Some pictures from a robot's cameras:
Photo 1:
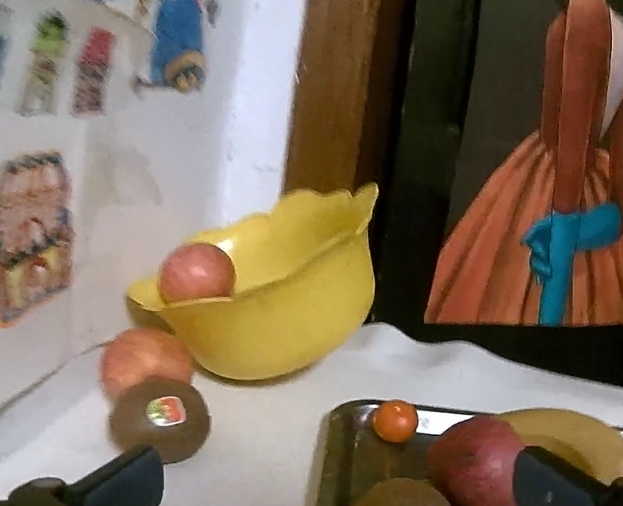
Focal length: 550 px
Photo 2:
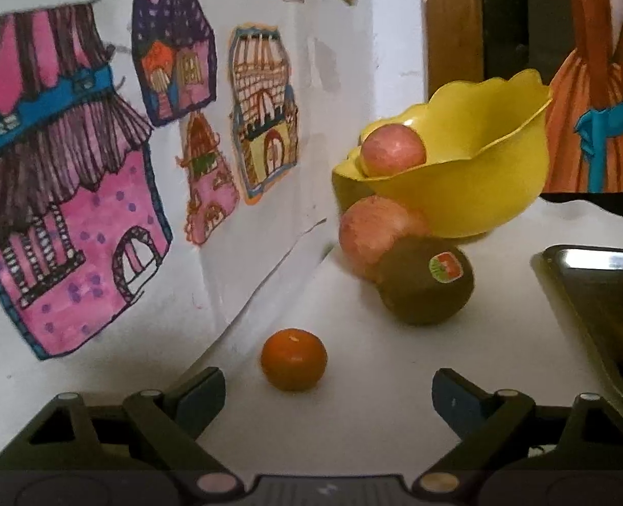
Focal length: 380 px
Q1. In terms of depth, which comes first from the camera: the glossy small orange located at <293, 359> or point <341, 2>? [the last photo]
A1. the glossy small orange located at <293, 359>

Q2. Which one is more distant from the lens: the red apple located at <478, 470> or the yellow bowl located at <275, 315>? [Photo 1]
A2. the yellow bowl

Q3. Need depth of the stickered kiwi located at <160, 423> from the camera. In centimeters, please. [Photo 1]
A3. 30.9 cm

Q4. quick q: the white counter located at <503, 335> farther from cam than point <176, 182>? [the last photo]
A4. yes

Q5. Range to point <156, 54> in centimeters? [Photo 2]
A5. 12.8 cm

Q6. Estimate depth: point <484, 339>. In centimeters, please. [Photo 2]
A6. 21.5 cm

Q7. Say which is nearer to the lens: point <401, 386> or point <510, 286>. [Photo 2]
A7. point <401, 386>

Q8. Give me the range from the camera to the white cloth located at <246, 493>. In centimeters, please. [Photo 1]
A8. 31.2 cm

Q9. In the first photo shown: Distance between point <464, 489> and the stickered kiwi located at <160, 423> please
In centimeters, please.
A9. 18.1 cm

